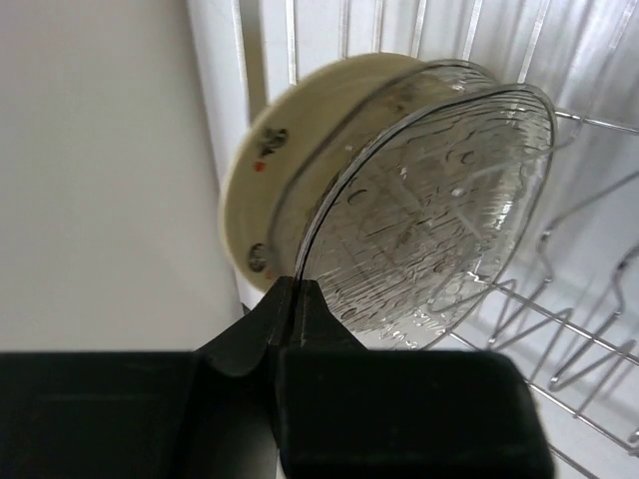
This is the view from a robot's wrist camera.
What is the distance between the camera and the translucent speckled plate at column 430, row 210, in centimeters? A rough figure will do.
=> About 18 cm.
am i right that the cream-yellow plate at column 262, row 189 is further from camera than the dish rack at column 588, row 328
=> No.
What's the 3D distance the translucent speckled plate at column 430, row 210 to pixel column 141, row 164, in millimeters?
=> About 376 mm.
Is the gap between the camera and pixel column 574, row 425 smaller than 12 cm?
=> No.
